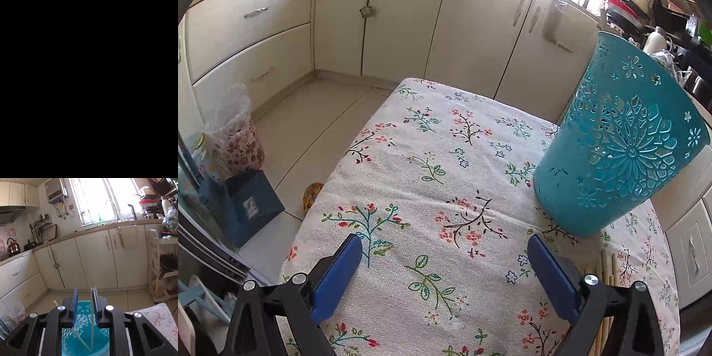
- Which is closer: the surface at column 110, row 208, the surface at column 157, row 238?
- The surface at column 157, row 238.
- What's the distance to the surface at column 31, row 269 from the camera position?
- 114.9 centimeters.
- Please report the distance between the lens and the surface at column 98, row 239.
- 88.9 centimeters.
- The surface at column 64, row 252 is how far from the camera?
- 105.3 centimeters.
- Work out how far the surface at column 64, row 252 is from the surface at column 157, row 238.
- 95.8 centimeters.
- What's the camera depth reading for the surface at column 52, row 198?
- 113.7 centimeters.
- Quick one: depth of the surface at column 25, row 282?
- 101.5 centimeters.
